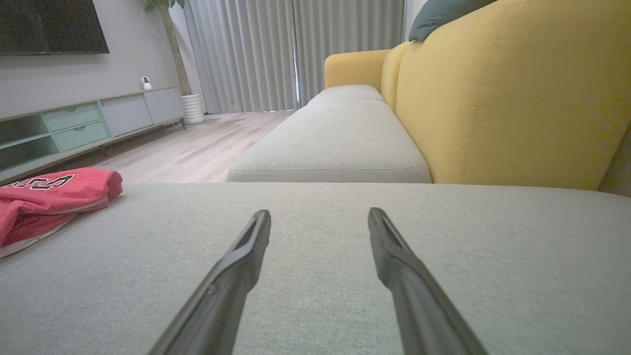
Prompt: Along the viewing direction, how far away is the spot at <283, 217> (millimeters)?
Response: 329

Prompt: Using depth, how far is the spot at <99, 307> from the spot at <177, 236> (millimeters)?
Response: 107

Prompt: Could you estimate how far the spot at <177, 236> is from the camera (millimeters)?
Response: 311

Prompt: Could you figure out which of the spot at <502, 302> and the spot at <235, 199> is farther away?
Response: spot at <235, 199>

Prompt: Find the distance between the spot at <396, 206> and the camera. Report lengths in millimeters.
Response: 338

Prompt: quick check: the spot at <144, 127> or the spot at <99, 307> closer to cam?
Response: spot at <99, 307>

